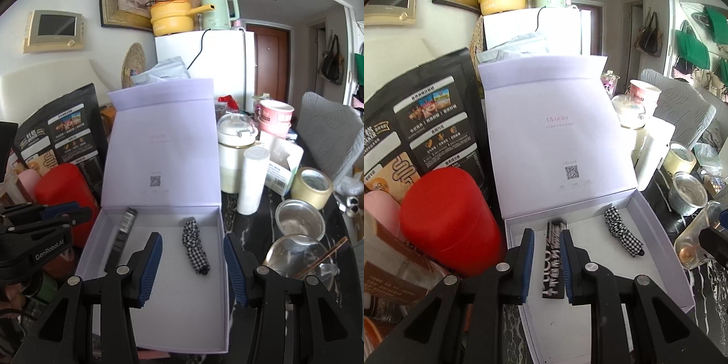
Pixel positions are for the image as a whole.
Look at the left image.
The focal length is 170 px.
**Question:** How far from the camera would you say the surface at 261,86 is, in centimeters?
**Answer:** Looks like 285.8 cm.

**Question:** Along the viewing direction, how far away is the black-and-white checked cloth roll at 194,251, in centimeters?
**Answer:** The black-and-white checked cloth roll at 194,251 sits about 24.6 cm away.

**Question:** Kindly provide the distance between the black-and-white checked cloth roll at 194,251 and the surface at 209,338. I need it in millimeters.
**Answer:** That's roughly 137 mm.

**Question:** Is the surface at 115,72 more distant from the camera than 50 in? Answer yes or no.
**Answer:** no

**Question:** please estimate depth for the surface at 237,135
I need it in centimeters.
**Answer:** 28.0 cm, roughly.

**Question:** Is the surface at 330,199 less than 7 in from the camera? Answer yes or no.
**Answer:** no

